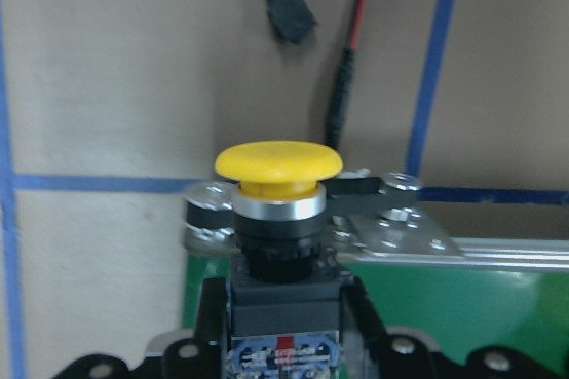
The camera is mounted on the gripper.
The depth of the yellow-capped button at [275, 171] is 146 millimetres.
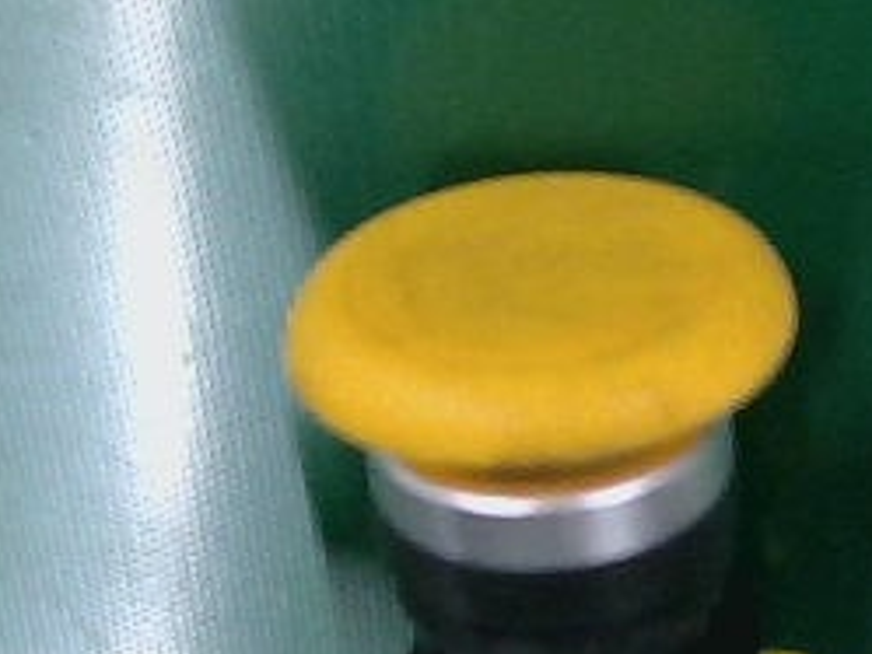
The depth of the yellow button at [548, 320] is 125 millimetres.
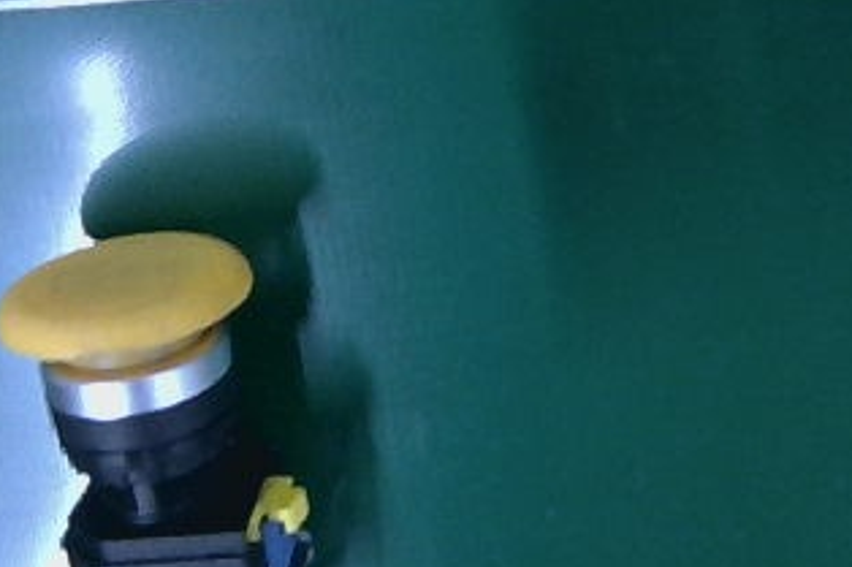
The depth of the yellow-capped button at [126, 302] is 191 millimetres.
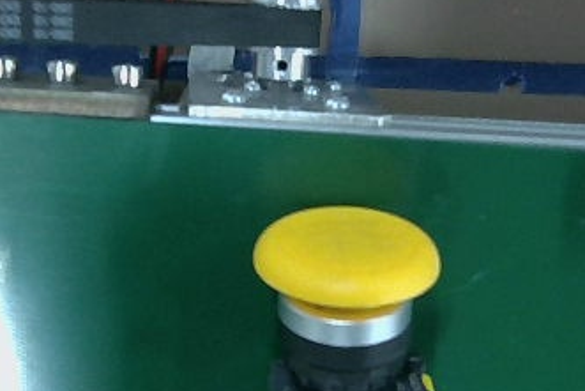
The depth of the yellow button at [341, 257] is 180 millimetres.
